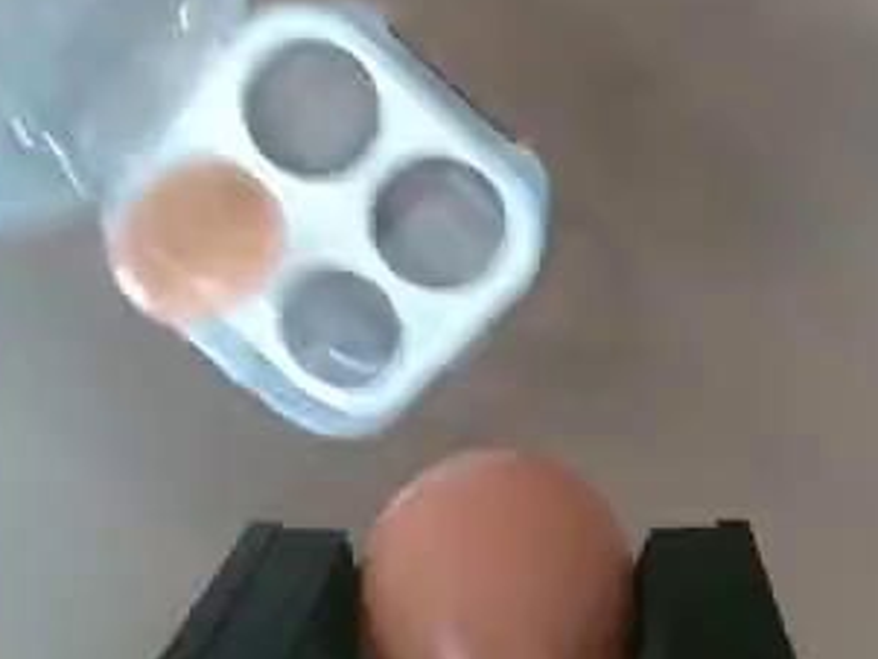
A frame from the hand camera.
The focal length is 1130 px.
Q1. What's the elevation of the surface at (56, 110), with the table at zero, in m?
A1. 0.036

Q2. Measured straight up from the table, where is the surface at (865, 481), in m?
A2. 0.000

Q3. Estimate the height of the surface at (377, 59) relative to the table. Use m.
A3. 0.031

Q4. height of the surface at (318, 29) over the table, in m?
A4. 0.031

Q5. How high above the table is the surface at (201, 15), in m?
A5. 0.031

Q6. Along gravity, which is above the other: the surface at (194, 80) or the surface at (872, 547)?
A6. surface at (194, 80)

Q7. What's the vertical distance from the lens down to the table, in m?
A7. 0.318

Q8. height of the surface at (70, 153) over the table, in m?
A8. 0.037

